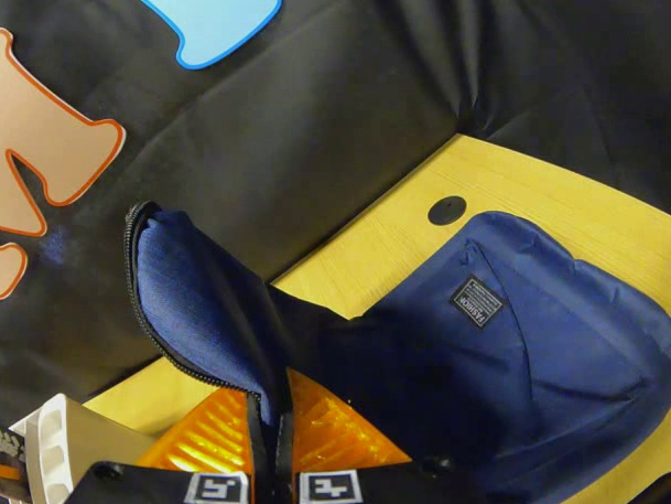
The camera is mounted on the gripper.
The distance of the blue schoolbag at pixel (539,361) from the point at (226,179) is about 0.447 m.
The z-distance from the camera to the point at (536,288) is 0.281 m.
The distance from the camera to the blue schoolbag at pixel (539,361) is 0.242 m.
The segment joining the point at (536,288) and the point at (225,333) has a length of 0.275 m.
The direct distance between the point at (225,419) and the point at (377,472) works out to 0.053 m.
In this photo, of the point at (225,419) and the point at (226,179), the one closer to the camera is the point at (225,419).
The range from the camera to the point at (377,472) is 0.071 m.
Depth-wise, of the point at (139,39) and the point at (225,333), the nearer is the point at (225,333).
